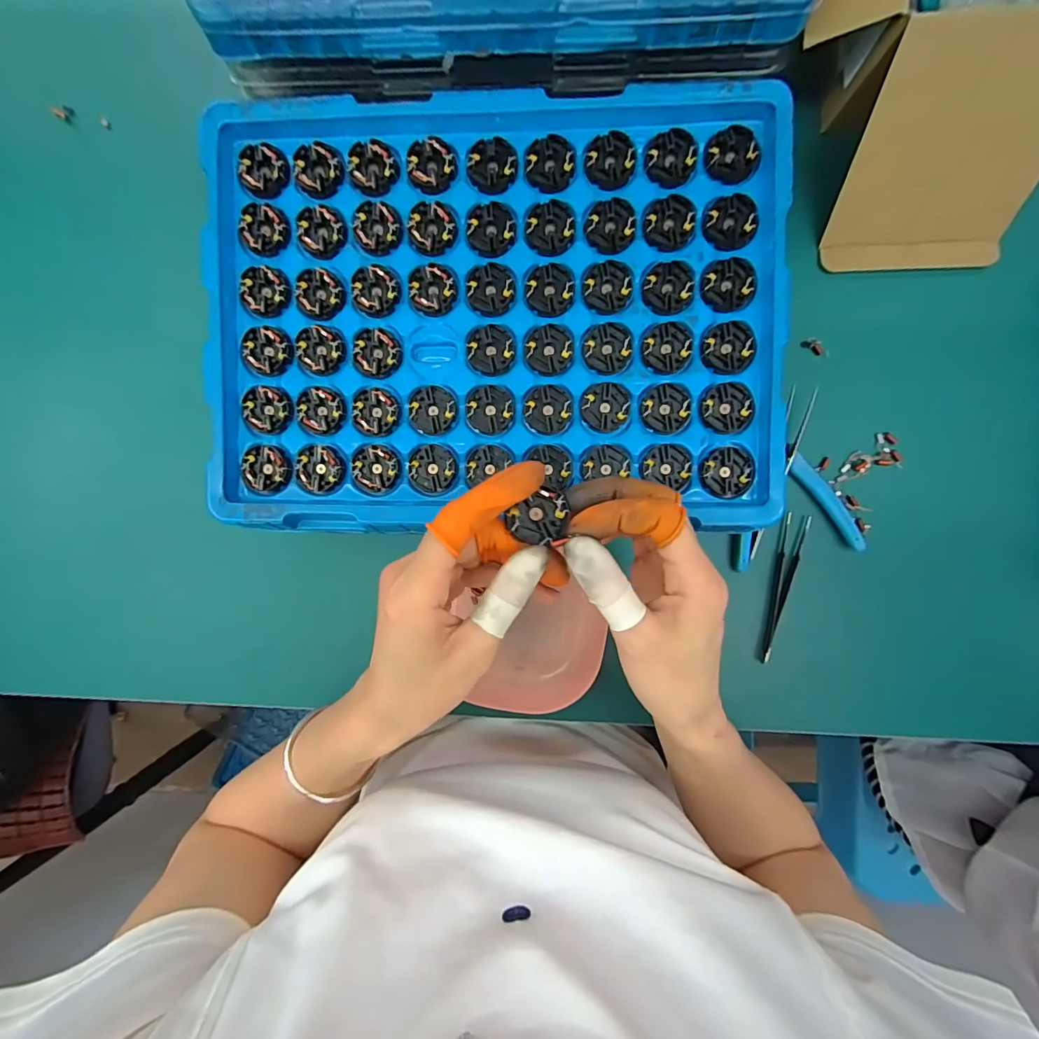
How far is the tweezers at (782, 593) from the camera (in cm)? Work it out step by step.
Edge pixels: (805, 515), (761, 661)
True size parallel to the image plane ≈ 12.0 cm
Size in pixels = √((805 − 761)² + (661 − 515)²) = 152 px
Focal length ≈ 460 px
Depth = focal length × true size ÷ size in pixels = 460 × 12.0 ÷ 152 = 36.3 cm
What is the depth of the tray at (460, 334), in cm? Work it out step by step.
Edge pixels: (210, 304), (788, 304)
True size parallel to the image plane ≈ 37.5 cm
Size in pixels = 788 − 210 = 578 px
Depth = focal length × true size ÷ size in pixels = 460 × 37.5 ÷ 578 = 29.8 cm
